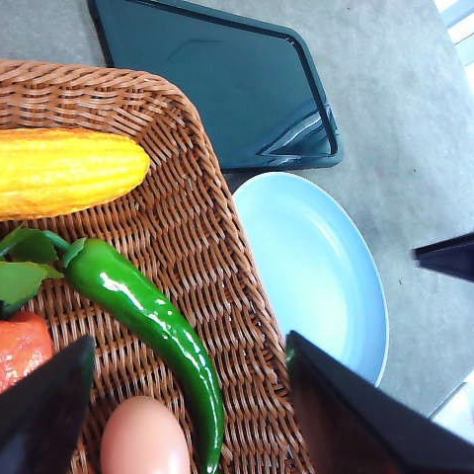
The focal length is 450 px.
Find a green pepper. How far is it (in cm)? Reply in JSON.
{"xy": [99, 272], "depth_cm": 23.9}
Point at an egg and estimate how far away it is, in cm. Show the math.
Pixel: (142, 441)
Opposite edges: (103, 434), (184, 434)
Size in pixels = 184 - 103 = 81 px
True size ≈ 4.2 cm
Depth = focal length · true size / size in pixels = 450 · 4.2 / 81 = 23.3 cm
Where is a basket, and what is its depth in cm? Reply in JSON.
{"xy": [176, 226], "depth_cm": 29.7}
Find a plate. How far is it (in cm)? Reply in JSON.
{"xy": [318, 274], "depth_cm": 41.7}
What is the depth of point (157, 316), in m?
0.253
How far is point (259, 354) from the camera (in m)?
0.277
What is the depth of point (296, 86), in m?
0.494
